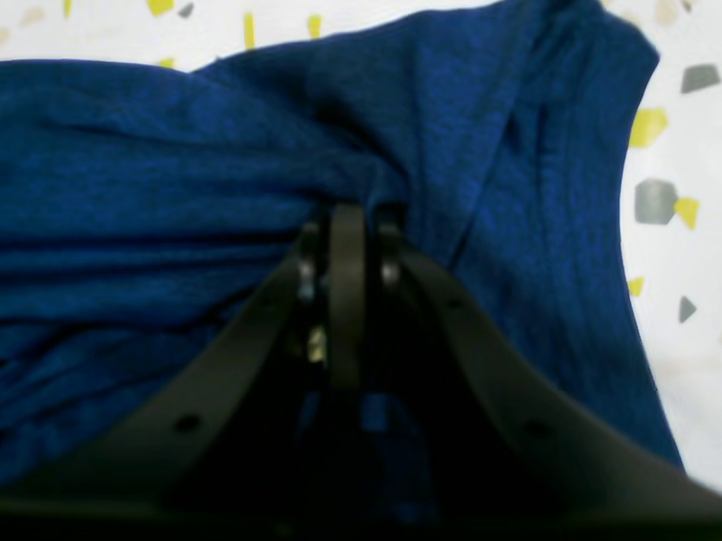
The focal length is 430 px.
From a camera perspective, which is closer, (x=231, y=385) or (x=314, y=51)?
(x=231, y=385)

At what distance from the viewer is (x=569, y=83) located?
119 millimetres

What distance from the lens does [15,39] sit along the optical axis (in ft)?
0.505

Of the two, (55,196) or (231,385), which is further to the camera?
(55,196)

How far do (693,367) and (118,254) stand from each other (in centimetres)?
17.5

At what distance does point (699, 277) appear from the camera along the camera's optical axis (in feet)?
0.422

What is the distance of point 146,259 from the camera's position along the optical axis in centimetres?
12.3

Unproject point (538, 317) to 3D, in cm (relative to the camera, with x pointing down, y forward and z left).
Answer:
(1.3, 11.7, -4.9)

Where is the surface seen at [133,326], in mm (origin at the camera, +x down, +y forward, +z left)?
(17, 125, 67)

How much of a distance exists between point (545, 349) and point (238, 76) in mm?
119

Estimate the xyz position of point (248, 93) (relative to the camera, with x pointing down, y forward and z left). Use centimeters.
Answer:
(-5.2, 12.5, 3.3)

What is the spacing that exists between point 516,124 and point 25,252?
0.482ft

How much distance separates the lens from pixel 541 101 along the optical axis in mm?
119

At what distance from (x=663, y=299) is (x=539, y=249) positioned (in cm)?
4.7

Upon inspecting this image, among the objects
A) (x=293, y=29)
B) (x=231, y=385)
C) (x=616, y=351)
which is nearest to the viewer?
(x=231, y=385)

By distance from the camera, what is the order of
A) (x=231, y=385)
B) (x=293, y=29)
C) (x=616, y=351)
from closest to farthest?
(x=231, y=385) < (x=616, y=351) < (x=293, y=29)

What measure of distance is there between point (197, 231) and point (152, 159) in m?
0.024

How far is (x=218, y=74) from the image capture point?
0.421 feet

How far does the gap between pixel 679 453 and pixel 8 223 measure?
8.24 inches

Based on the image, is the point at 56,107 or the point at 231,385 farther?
the point at 56,107

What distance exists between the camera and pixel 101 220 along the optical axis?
121 mm

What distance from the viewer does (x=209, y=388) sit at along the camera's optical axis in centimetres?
6.4

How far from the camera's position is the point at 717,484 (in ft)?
0.416
